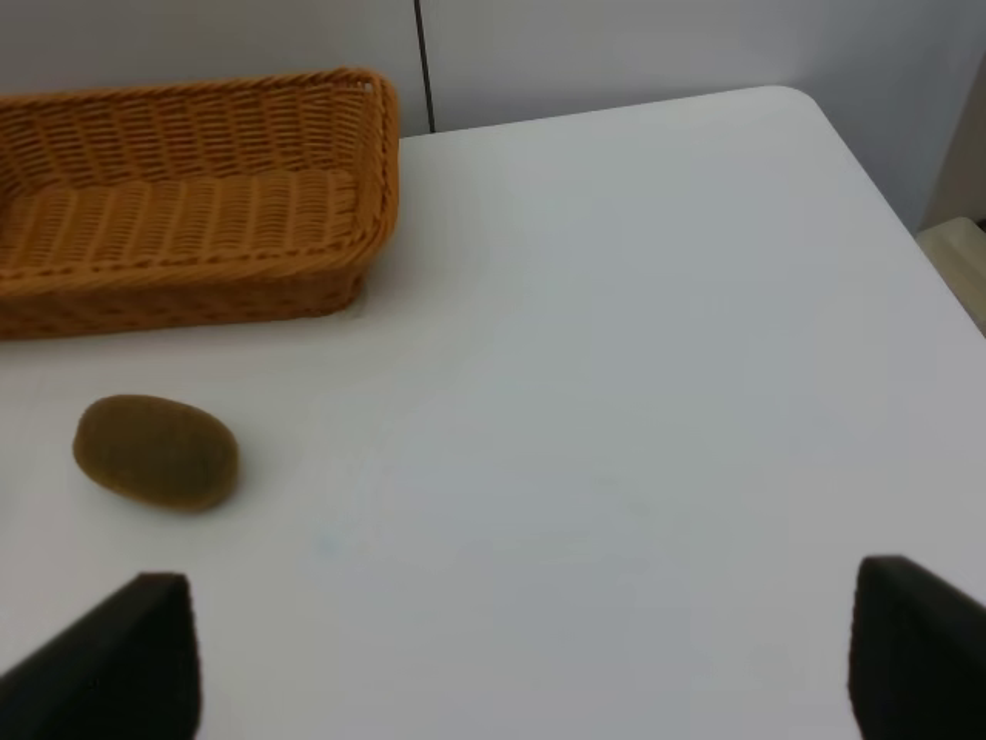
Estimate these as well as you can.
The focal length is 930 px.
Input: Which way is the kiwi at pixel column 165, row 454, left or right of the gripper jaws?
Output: left
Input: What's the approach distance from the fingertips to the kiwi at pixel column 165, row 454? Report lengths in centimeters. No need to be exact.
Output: 29
